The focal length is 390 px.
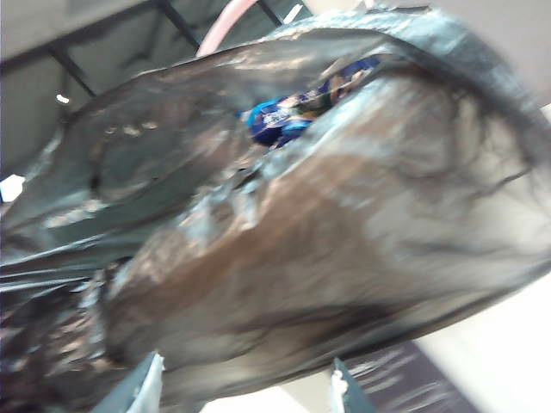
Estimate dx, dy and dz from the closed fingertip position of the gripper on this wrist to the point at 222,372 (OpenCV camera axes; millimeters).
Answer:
(-16, 34, 72)

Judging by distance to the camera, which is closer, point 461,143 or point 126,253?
point 461,143

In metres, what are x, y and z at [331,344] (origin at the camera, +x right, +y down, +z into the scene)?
(0.022, 0.058, 0.165)

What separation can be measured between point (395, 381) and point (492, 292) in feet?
0.20

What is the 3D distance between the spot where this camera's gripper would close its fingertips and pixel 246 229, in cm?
4.6

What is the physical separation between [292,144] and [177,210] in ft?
0.53

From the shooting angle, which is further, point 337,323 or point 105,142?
point 105,142

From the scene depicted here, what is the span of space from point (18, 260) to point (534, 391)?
11.12 inches

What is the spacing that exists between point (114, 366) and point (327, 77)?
0.15 meters

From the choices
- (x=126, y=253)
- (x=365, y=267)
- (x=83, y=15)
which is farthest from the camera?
(x=83, y=15)

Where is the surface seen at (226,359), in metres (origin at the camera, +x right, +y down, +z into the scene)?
(-0.022, 0.063, 0.161)

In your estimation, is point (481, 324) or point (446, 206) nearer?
point (446, 206)

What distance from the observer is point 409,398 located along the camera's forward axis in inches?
7.30

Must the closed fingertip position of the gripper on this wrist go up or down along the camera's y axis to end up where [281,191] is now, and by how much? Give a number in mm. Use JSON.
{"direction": "up", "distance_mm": 42}

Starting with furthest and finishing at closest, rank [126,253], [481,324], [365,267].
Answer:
[126,253] > [481,324] > [365,267]

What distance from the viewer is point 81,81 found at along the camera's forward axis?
9.967 ft

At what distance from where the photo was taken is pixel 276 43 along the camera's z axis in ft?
0.57

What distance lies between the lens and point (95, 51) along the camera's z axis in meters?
3.10

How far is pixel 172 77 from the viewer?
0.705 ft

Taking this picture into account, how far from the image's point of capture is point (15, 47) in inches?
98.58

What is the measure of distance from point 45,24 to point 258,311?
314.2 cm

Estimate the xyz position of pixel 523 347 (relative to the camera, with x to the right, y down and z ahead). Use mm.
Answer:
(110, 64, 177)

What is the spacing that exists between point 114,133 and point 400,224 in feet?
0.66

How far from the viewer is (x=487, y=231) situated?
150 mm

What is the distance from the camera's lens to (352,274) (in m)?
0.14

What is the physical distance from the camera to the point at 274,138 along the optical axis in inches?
9.56

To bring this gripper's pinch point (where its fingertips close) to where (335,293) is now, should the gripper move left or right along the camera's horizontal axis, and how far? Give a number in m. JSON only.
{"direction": "right", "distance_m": 0.029}
